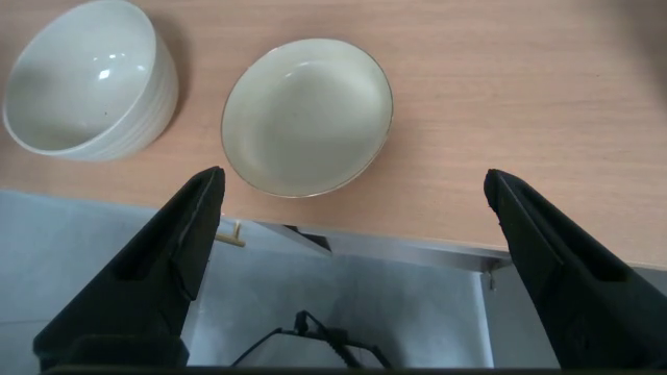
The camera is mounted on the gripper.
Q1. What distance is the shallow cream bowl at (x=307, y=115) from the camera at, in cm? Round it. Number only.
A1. 30

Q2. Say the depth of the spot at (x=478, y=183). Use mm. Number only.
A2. 248

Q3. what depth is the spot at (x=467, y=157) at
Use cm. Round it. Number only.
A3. 26

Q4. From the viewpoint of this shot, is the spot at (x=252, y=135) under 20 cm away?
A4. no

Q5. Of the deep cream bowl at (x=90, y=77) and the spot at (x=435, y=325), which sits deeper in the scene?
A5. spot at (x=435, y=325)

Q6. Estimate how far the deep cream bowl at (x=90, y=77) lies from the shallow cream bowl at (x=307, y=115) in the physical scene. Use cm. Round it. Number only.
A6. 23

